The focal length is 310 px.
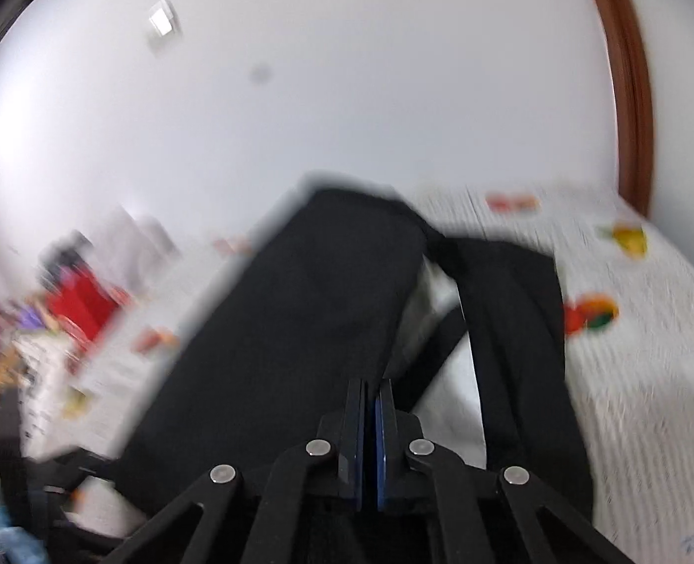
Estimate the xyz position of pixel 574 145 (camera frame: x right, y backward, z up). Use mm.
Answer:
(378, -378, 247)

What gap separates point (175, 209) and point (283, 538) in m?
0.76

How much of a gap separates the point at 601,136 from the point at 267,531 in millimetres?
628

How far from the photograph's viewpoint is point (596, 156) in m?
0.37

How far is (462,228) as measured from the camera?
1.180ft

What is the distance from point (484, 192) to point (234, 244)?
0.45 meters

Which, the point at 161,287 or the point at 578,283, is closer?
the point at 578,283

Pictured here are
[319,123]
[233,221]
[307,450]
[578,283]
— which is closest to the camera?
[307,450]

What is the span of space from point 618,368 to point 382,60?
1.637ft

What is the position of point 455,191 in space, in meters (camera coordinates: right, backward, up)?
(0.175, -0.470, 0.152)

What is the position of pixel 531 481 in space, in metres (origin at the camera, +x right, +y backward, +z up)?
(0.046, -0.054, -0.050)

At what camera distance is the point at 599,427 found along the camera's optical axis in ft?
0.41

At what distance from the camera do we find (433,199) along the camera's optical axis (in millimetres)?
460

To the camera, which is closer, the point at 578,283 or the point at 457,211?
the point at 578,283

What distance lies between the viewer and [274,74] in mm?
436

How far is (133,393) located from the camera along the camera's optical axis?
28.8cm

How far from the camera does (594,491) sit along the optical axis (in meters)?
0.09

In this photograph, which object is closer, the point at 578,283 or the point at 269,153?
the point at 578,283

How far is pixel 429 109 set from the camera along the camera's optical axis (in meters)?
0.42

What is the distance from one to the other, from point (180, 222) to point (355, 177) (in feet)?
1.47

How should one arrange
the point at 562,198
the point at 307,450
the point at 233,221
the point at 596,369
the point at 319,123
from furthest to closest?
1. the point at 233,221
2. the point at 319,123
3. the point at 562,198
4. the point at 596,369
5. the point at 307,450

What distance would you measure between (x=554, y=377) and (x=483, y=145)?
1.363 ft

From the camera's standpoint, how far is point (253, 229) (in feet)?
1.90
